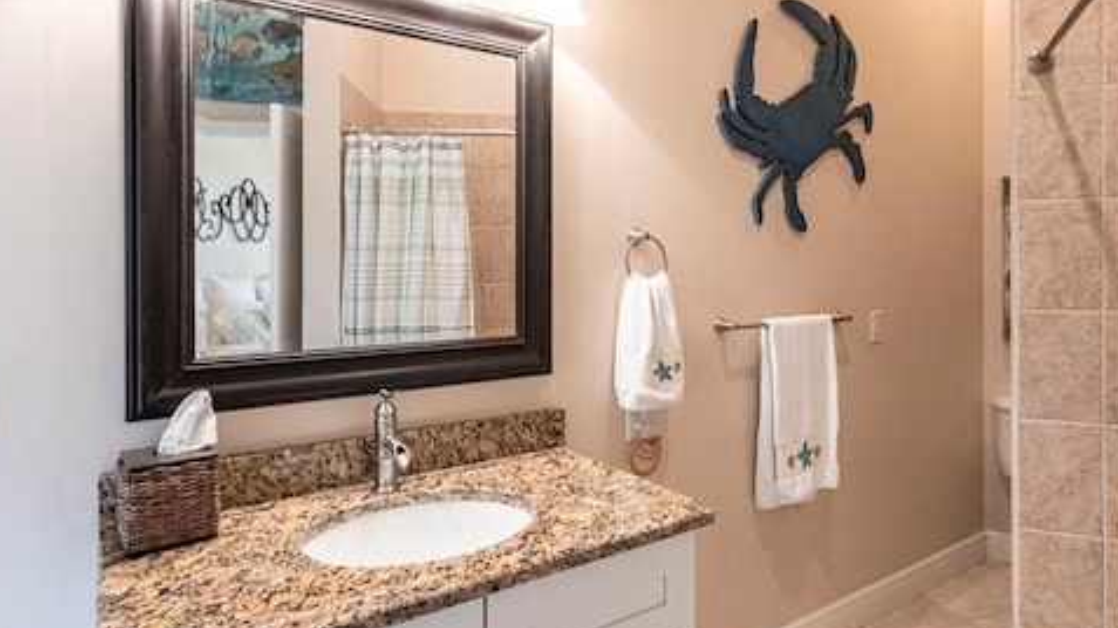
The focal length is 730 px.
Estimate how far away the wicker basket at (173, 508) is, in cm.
120.3
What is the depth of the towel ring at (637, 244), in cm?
202.3
